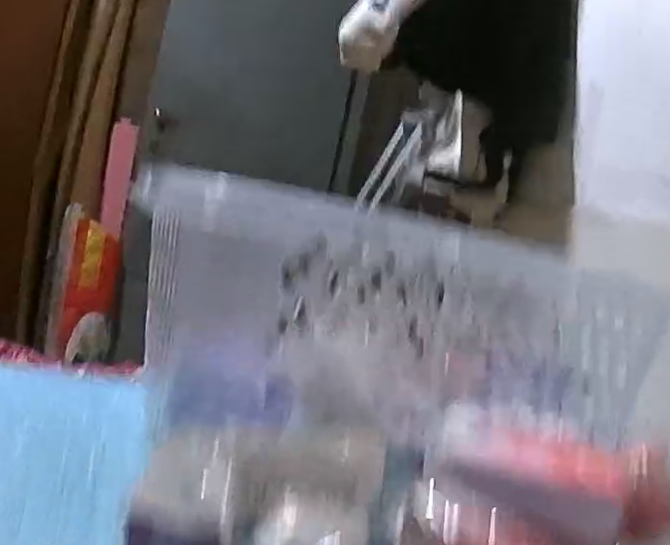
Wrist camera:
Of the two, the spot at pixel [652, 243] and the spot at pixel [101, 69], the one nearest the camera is the spot at pixel [652, 243].
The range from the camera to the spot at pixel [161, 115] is 2.7 m.
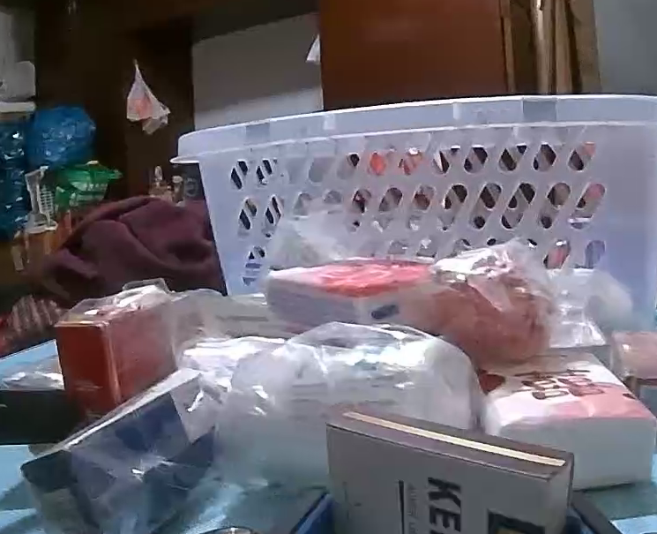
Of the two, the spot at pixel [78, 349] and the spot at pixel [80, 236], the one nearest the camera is the spot at pixel [78, 349].
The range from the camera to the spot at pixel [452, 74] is 2.5 m.
